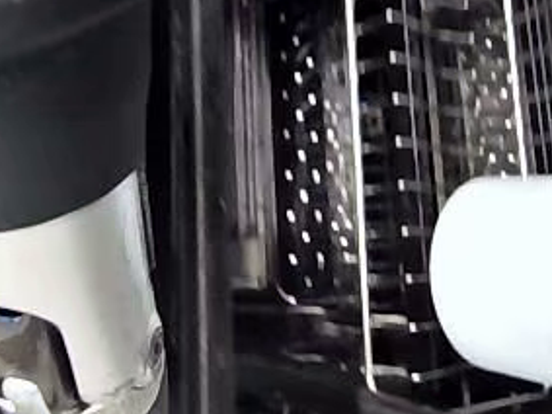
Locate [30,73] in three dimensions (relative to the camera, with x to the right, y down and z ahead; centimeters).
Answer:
(-2.3, -1.3, 5.3)

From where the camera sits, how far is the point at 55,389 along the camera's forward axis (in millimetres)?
83

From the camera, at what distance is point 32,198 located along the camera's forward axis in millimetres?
63

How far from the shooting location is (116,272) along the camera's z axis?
0.08 meters

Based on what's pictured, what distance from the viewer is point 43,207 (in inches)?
2.54

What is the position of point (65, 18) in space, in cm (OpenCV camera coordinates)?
(-1.9, -1.7, 5.1)

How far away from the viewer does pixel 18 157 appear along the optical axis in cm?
5.9

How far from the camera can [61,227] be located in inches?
2.63

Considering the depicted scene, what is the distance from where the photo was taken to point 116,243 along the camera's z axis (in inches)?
2.95

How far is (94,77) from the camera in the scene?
0.06m

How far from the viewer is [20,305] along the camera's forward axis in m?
0.07

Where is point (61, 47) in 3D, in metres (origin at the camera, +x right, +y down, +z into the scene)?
(-0.021, -0.015, 0.053)
